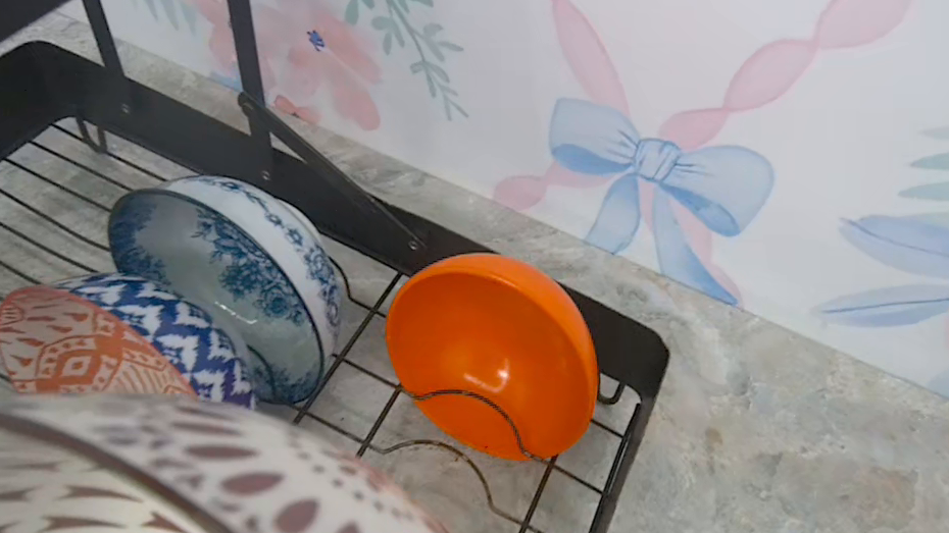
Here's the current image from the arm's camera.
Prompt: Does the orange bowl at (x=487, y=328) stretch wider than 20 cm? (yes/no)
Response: No.

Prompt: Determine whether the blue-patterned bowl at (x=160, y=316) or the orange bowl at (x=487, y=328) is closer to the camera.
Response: blue-patterned bowl

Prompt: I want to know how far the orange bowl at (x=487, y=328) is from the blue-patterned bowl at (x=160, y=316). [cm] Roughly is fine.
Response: 14

